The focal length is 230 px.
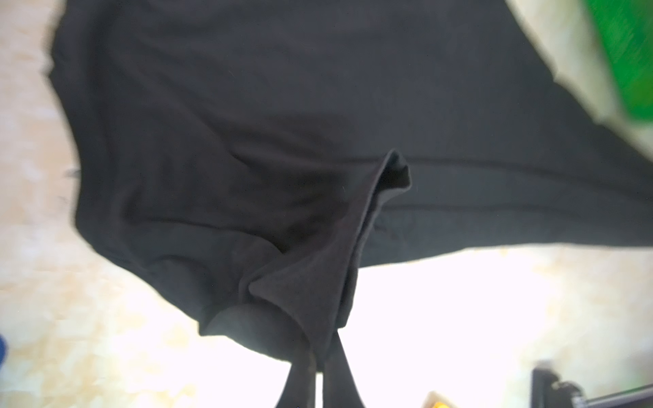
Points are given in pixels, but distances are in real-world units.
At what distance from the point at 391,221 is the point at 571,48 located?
0.384 meters

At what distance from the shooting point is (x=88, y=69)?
0.233 meters

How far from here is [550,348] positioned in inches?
11.70

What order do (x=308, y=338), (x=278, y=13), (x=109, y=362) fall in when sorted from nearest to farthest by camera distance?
(x=308, y=338), (x=109, y=362), (x=278, y=13)

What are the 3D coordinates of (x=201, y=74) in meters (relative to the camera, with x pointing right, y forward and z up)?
(-0.130, 0.254, 0.134)

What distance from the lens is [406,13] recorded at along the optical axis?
30.3 centimetres

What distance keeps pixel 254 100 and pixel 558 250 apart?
0.438 metres

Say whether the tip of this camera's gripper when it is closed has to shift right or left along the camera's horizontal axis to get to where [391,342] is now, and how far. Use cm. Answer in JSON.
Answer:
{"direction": "right", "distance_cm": 8.6}

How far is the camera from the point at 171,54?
25.0 cm

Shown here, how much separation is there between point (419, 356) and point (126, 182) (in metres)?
0.367

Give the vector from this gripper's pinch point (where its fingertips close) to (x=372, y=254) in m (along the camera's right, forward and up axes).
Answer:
(0.064, 0.173, -0.005)

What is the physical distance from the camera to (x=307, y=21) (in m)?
0.280

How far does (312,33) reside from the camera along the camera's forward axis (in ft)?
0.919

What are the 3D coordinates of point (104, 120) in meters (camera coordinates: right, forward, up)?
(-0.220, 0.235, 0.080)

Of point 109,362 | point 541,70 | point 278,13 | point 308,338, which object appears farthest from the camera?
point 541,70

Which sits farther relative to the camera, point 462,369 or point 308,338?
point 462,369

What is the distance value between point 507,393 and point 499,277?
0.131 m

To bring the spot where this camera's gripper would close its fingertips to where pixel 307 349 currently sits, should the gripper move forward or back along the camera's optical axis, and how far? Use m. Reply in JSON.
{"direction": "back", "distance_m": 0.018}

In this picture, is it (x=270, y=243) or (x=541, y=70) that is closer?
(x=270, y=243)

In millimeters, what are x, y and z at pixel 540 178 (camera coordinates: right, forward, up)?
(301, 309, 32)

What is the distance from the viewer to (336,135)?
271 millimetres

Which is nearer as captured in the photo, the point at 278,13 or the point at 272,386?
the point at 272,386

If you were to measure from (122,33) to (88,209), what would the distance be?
17.6 centimetres

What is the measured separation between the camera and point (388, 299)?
0.887 feet

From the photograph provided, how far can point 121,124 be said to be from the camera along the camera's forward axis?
23.7 centimetres

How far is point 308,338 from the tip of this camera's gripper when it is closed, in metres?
0.015

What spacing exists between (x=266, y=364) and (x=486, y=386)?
27.0 cm
